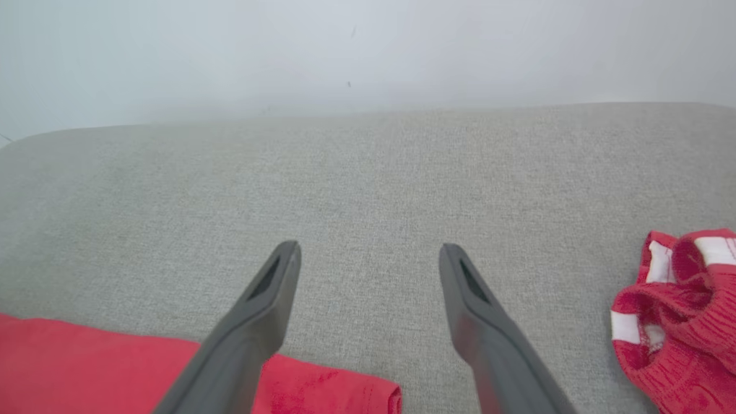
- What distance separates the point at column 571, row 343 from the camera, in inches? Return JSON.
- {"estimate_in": 8.0}
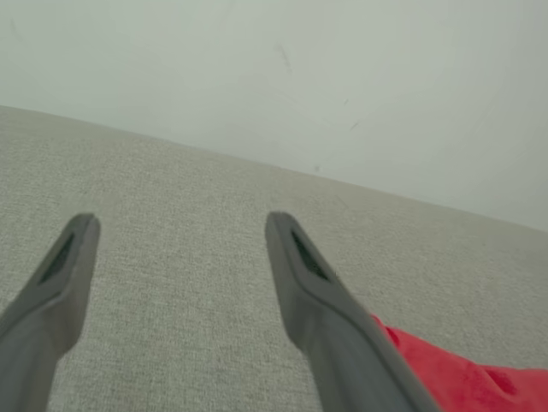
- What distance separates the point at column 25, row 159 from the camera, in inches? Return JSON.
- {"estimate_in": 11.5}
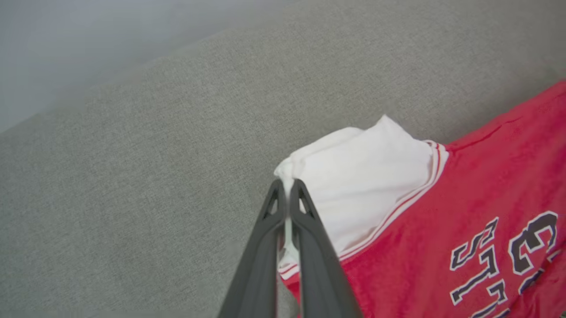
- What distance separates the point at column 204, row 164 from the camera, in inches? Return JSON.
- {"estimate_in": 7.9}
